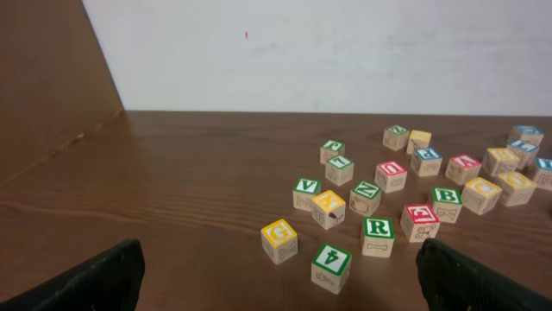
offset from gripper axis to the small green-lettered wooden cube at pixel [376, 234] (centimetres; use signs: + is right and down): 10, 13
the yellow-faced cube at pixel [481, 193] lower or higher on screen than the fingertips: higher
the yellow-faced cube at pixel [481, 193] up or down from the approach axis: down
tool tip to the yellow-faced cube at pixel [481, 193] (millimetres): 342
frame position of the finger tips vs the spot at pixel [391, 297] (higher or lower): higher
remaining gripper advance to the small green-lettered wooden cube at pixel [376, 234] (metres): 0.16
